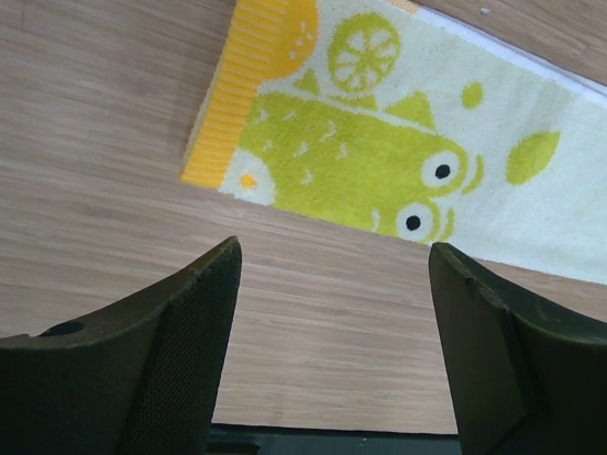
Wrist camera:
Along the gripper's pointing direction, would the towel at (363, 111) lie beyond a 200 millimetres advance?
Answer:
no
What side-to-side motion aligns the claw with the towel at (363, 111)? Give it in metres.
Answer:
right by 0.012
